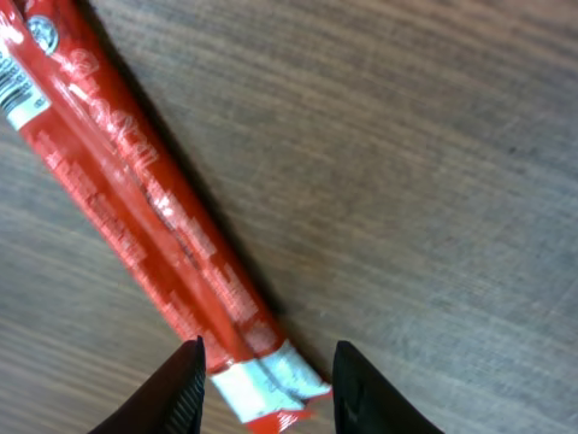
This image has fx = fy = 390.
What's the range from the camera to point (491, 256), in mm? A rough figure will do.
100 millimeters, roughly.

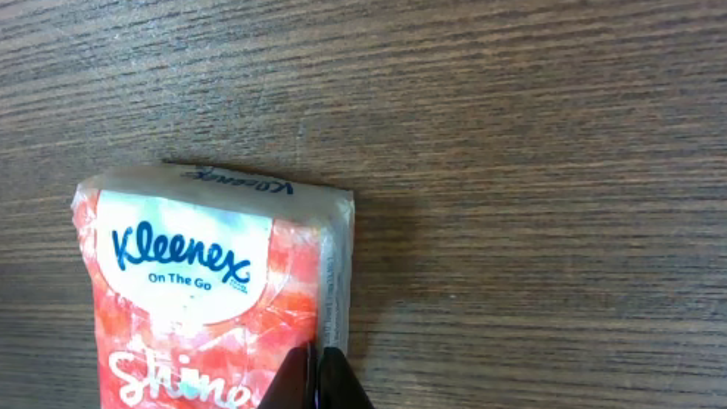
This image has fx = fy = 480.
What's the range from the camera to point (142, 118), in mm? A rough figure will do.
111 millimeters, roughly.

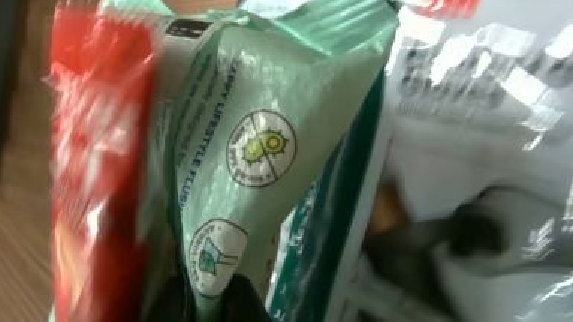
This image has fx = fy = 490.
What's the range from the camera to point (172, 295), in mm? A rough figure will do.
81 millimeters, roughly.

